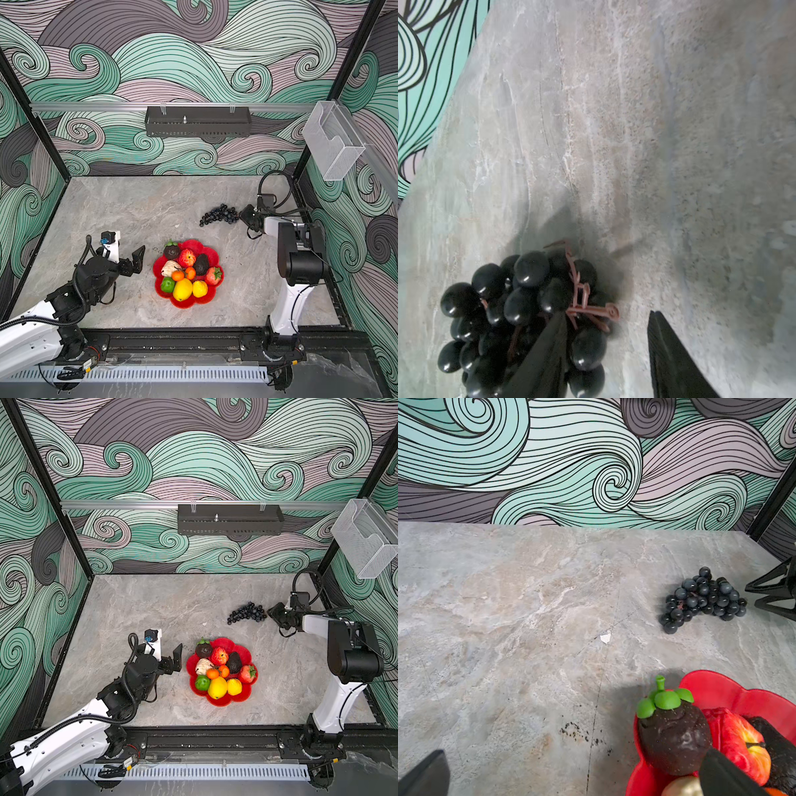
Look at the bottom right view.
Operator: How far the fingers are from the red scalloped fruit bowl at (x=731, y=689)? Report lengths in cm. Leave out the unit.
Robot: 27.6
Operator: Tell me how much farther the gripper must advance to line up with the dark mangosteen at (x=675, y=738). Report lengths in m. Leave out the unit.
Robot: 0.082
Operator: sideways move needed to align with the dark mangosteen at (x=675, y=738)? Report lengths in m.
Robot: 0.083 right
